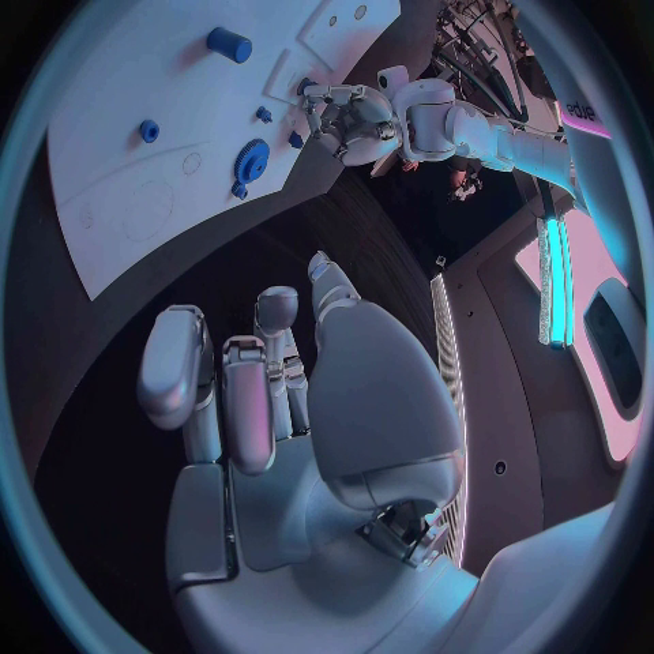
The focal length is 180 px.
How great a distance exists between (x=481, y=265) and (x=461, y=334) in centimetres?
104.8

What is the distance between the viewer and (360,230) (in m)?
1.523

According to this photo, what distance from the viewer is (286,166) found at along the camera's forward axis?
0.321 meters

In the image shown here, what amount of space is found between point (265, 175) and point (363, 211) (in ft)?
5.875

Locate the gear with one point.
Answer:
(251, 160)

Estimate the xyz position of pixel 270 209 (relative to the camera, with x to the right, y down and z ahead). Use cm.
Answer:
(-12.9, -23.9, 41.7)

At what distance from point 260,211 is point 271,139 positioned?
0.584 ft

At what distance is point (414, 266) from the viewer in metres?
2.280

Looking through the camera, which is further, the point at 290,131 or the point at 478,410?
the point at 478,410

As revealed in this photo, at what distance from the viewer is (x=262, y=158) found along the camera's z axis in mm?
211

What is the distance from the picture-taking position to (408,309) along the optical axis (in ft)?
5.073

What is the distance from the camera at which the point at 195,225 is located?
215 mm

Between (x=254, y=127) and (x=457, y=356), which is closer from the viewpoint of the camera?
(x=254, y=127)

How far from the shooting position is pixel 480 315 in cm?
152.4

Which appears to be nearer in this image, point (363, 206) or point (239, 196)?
point (239, 196)

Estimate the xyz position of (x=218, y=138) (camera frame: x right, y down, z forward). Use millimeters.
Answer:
(-115, -168, 143)

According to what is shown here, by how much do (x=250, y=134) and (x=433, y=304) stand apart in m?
2.567

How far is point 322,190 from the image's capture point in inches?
25.72
